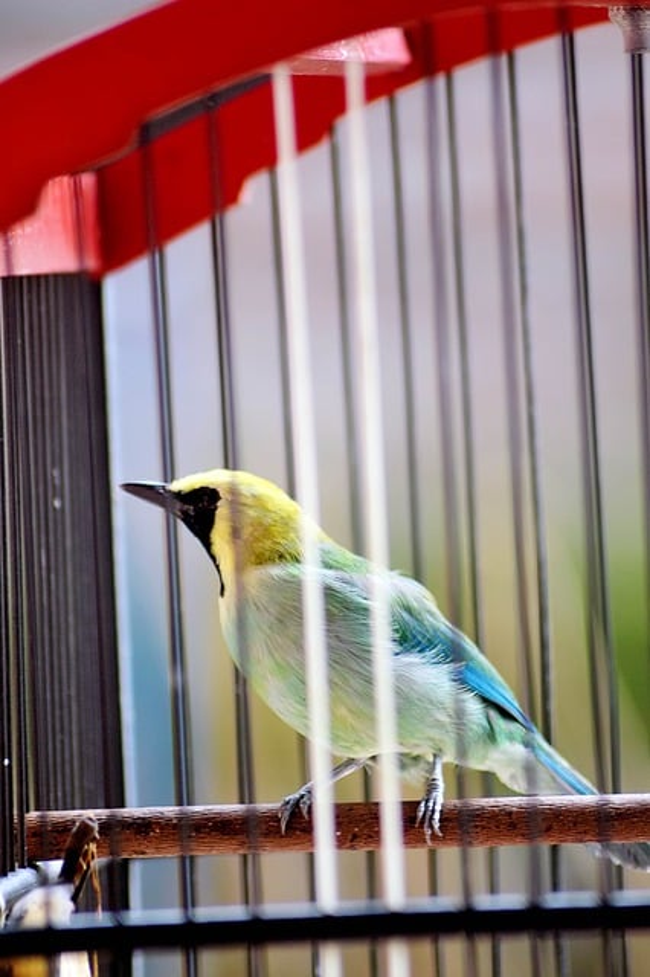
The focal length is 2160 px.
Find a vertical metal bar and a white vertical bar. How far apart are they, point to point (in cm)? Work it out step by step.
Vertical metal bar: at (592, 455), depth ≈ 53.2 cm
White vertical bar: at (376, 501), depth ≈ 55.3 cm
Offset across the image ≈ 5.4 cm
Depth offset = 55.3 − 53.2 = 2.1 cm
Total distance = √(offset across the image² + depth offset²) = √(5.4² + 2.1²) = 5.8 cm
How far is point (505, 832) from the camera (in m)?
0.571
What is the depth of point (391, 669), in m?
0.621
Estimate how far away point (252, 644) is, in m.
0.620
